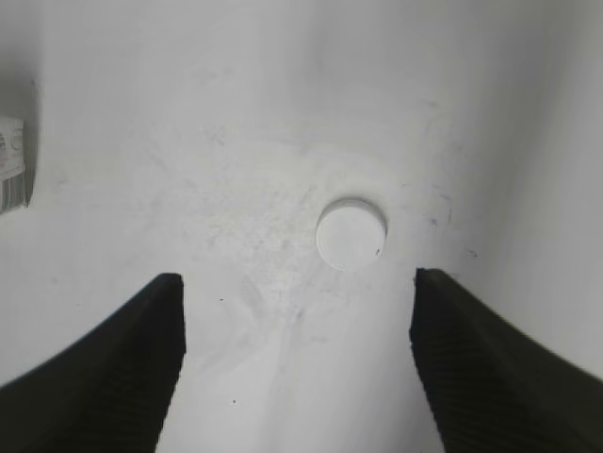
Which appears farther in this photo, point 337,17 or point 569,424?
point 337,17

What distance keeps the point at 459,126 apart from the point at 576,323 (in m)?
0.13

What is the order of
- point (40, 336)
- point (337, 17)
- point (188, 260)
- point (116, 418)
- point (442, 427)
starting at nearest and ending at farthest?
point (116, 418) → point (442, 427) → point (337, 17) → point (188, 260) → point (40, 336)

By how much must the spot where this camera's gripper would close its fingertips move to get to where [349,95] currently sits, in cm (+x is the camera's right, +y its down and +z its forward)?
(2.5, -8.4, 11.9)

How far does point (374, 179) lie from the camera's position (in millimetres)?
252

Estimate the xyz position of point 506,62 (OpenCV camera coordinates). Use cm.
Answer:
(9.8, -7.1, 22.6)

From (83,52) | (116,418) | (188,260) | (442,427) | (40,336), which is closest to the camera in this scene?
(116,418)

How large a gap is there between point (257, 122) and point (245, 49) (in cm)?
3.7

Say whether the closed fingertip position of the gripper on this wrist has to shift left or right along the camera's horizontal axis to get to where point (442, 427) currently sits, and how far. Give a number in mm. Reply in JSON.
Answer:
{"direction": "right", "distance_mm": 32}

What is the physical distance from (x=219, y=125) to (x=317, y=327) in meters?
0.13

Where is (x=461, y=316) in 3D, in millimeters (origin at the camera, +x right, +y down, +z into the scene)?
(31, 21, 92)

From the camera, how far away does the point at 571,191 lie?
240 mm

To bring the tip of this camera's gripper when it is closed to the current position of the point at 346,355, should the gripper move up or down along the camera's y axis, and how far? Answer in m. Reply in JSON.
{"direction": "down", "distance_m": 0.065}

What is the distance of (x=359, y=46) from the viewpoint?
0.761ft

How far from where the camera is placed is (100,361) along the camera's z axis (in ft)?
0.26

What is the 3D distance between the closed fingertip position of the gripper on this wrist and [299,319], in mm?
169

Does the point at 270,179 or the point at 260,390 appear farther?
the point at 260,390

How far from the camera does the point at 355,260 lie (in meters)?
0.26

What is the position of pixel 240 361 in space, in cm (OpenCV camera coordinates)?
(-4.1, 9.8, 29.9)

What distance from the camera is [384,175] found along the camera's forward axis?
0.25 metres

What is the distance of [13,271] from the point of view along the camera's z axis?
0.987 feet

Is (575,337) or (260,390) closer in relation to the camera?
(575,337)

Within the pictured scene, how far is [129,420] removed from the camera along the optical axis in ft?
0.28

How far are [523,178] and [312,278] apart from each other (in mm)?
127

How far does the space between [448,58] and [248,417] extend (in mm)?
253

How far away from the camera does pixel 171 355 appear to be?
4.32 inches

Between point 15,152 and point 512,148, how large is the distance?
0.27 m
